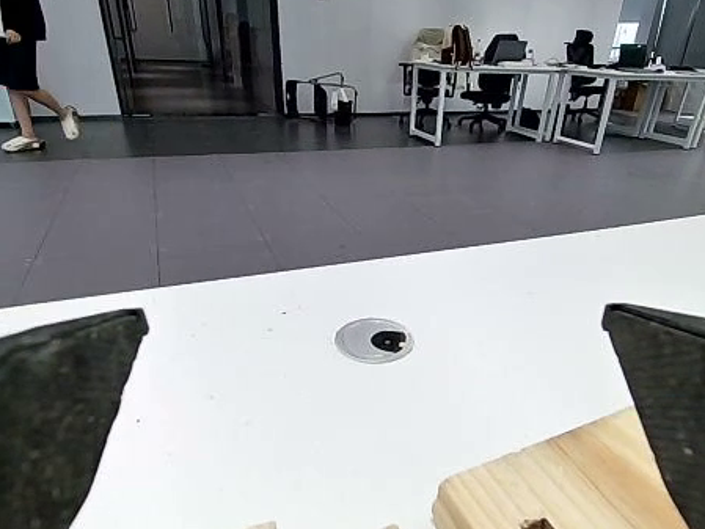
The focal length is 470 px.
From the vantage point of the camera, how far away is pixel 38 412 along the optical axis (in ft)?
0.234

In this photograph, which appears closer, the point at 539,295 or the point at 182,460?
the point at 182,460

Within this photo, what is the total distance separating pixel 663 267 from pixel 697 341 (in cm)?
55.4

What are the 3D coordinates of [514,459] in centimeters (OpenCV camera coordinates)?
(8.1, 9.8, 22.4)

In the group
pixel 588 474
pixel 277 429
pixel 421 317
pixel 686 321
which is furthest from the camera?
pixel 421 317

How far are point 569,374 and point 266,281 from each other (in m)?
0.293

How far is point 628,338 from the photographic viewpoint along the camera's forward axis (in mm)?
82

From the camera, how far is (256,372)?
1.120ft

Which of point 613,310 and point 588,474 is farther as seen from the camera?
point 588,474

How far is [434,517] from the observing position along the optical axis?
0.218m

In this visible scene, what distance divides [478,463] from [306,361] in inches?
5.87

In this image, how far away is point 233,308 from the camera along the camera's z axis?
429 millimetres

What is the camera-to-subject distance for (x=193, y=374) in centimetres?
34.1

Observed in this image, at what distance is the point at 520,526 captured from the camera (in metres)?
0.188

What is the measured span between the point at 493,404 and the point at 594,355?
113 mm

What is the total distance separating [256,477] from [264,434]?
34 mm

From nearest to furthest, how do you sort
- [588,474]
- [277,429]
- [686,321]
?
[686,321] → [588,474] → [277,429]

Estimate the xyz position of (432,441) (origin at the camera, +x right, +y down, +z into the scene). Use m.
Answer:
(0.048, 0.107, 0.274)

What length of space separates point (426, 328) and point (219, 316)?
0.176m

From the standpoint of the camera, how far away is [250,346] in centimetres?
37.5

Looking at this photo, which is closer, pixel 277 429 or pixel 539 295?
pixel 277 429

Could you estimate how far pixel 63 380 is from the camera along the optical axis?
7.7cm

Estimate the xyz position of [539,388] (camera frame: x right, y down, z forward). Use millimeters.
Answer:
(133, 88, 320)
